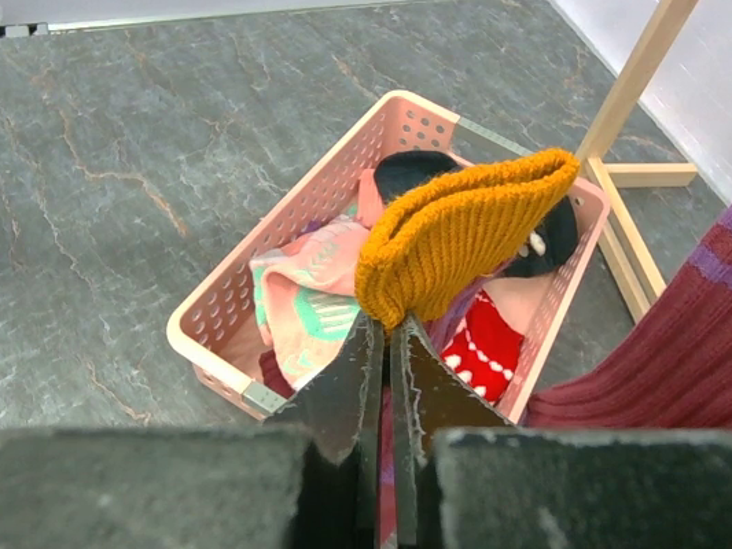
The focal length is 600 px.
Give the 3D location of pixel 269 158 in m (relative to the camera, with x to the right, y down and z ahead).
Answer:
(-0.089, -0.108, 0.555)

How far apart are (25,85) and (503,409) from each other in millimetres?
520

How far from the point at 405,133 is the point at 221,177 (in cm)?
16.9

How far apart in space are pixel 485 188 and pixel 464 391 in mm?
64

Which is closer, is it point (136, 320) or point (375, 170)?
point (136, 320)

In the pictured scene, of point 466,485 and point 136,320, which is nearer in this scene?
point 466,485

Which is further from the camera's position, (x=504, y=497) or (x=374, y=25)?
(x=374, y=25)

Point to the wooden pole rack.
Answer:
(654, 40)

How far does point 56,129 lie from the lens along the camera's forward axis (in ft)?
1.771

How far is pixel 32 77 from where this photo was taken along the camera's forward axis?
572 mm

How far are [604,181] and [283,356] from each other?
362 mm

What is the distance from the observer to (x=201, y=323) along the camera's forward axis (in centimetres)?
38.6

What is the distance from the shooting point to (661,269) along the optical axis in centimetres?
54.1

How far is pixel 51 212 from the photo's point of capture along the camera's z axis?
19.35 inches

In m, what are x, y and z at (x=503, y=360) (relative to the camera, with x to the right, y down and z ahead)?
(0.101, 0.063, 0.434)

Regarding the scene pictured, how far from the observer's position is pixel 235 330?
43.6 centimetres

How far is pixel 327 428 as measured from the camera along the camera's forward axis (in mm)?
77

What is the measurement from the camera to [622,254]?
52.3 cm
